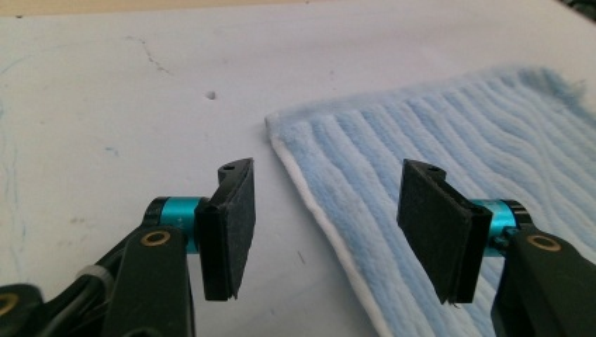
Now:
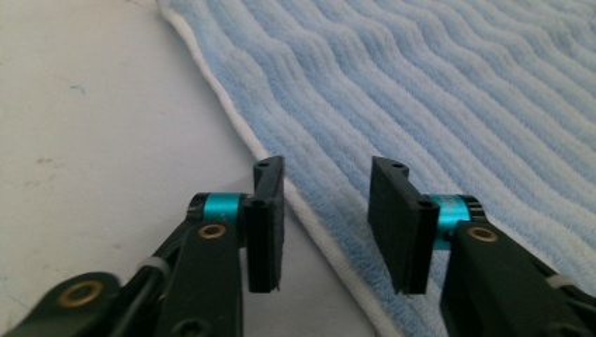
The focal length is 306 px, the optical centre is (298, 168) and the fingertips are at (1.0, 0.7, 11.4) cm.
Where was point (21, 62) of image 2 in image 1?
[61, 122]
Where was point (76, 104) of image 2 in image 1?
[109, 165]
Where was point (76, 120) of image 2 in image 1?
[109, 181]
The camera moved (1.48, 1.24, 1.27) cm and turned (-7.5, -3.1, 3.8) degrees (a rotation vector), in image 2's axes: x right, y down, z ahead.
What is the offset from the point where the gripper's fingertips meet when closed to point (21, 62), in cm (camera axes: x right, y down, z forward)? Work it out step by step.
Match in image 1: (61, 122)
Lens distortion: small
Corrected for the turn = (61, 122) rotated by (7.5, 3.1, -3.8) degrees = (77, 98)
Parallax in x = 77 - 21 = 56 px
Pixels from centre = 77 - 298 = -221 px
Depth = (focal length * move right - pixels from centre * move ahead) / parallax = (306 * 1.48 - (-221) * 1.27) / 56 = (452.88 - (-280.67)) / 56 = 733.55 / 56 = 13.1 cm
Right of the camera = (x - centre x) * depth / focal length = (21 - 298) * 13.1 / 306 = -11.9 cm
Down from the camera = (y - centre y) * depth / focal length = (62 - 168) * 13.1 / 306 = -4.5 cm
From the fingertips = (right, down, depth) - fingertips = (-11.9, -4.5, 13.1) - (1.0, 0.7, 11.4) = (-12.9, -5.2, 1.7) cm
Between the fingers? no
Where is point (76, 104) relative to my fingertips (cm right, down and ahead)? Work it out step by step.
Match in image 1: (109, 165)
Lens distortion: small
Corrected for the turn = (109, 165) rotated by (7.5, 3.1, -3.8) degrees = (129, 137)
Parallax in x = 129 - 76 = 53 px
Pixels from centre = 129 - 298 = -169 px
Depth = (focal length * move right - pixels from centre * move ahead) / parallax = (306 * 1.48 - (-169) * 1.27) / 53 = (452.88 - (-214.63)) / 53 = 667.51 / 53 = 12.6 cm
Right of the camera = (x - centre x) * depth / focal length = (76 - 298) * 12.6 / 306 = -9.1 cm
Down from the camera = (y - centre y) * depth / focal length = (104 - 168) * 12.6 / 306 = -2.6 cm
From the fingertips = (right, down, depth) - fingertips = (-9.1, -2.6, 12.6) - (1.0, 0.7, 11.4) = (-10.1, -3.3, 1.2) cm
Between the fingers? no
